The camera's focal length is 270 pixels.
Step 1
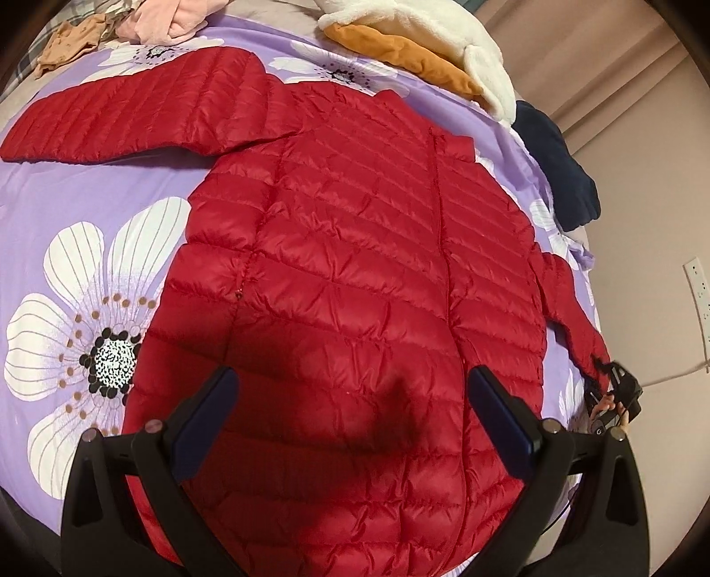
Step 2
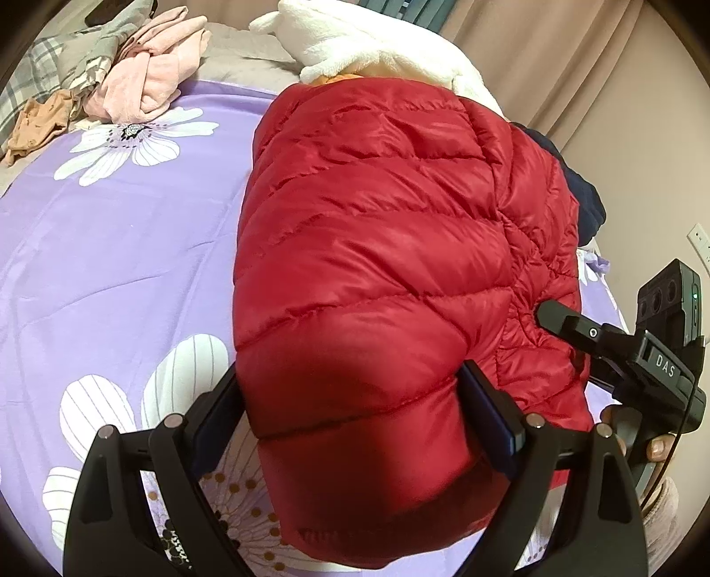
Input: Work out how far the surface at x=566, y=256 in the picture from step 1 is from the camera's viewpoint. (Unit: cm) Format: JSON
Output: {"result_cm": 47}
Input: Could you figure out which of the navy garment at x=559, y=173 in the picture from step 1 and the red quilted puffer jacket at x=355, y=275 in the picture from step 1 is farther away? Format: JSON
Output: {"result": "navy garment"}
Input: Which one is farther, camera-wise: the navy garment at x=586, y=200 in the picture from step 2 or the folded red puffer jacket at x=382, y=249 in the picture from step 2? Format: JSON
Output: {"result": "navy garment"}
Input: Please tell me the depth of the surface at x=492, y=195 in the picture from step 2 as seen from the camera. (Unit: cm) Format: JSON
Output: {"result_cm": 10}
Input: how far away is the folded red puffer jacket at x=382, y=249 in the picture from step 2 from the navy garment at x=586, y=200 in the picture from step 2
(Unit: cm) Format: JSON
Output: {"result_cm": 64}
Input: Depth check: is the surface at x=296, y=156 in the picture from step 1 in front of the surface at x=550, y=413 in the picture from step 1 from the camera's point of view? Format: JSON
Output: {"result": true}
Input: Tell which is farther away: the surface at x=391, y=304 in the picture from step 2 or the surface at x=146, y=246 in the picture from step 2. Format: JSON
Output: {"result": "surface at x=146, y=246 in the picture from step 2"}
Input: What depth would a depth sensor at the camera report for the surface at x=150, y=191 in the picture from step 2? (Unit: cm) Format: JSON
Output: {"result_cm": 18}
